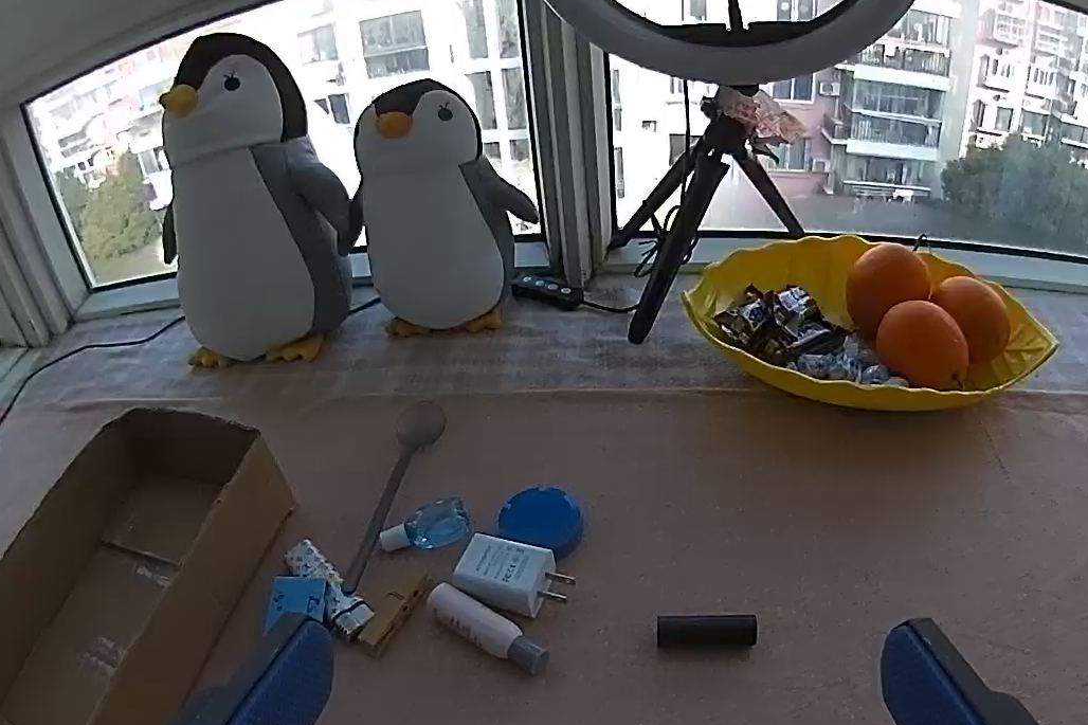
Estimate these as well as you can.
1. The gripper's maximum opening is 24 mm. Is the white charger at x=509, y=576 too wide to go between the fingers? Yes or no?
Yes
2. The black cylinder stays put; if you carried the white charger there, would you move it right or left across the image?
right
